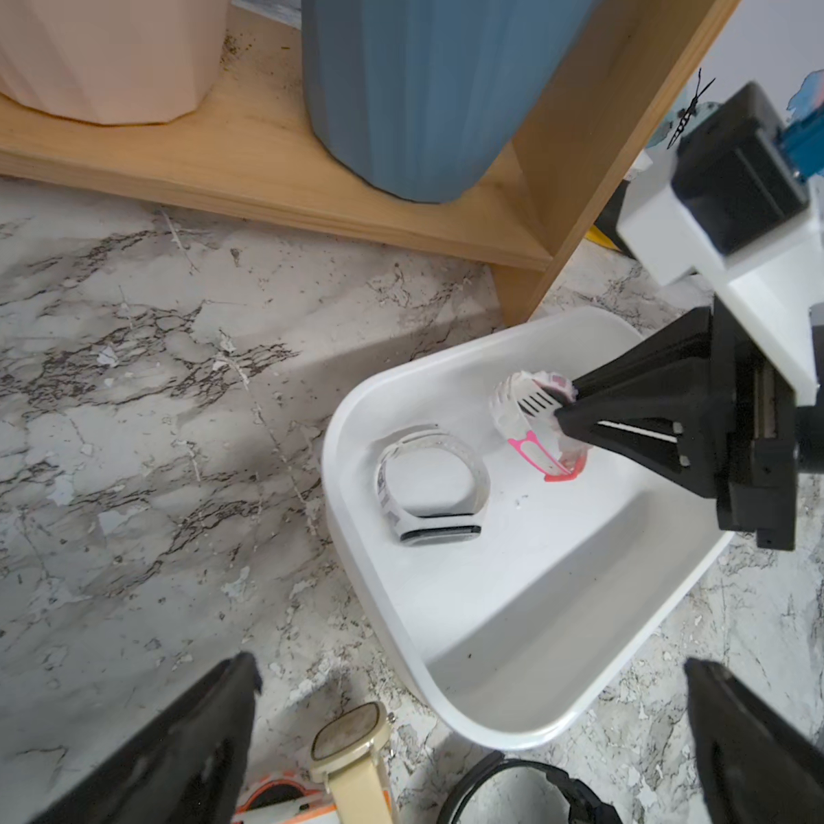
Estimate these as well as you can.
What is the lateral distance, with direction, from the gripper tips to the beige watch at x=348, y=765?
Maybe 44 millimeters left.
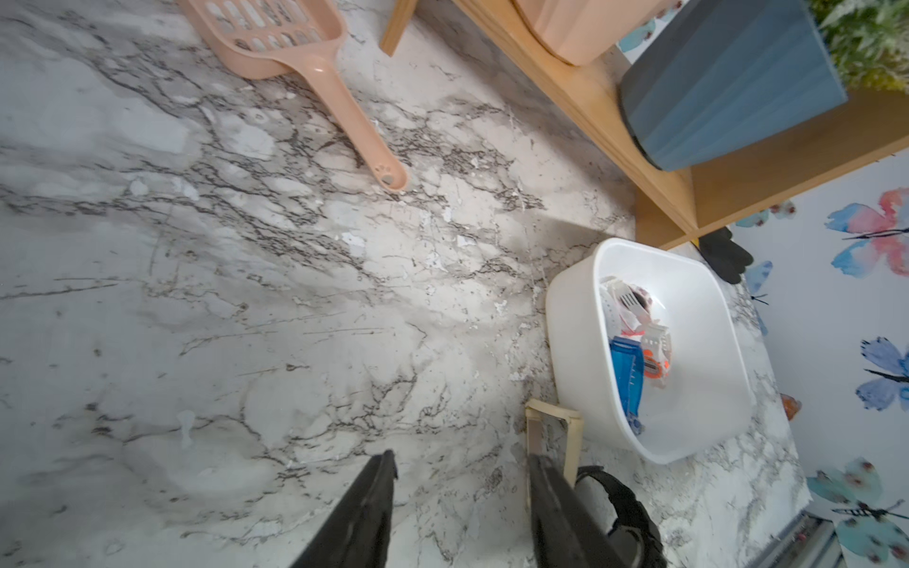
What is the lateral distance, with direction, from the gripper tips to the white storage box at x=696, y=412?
Maybe 254 millimeters right.
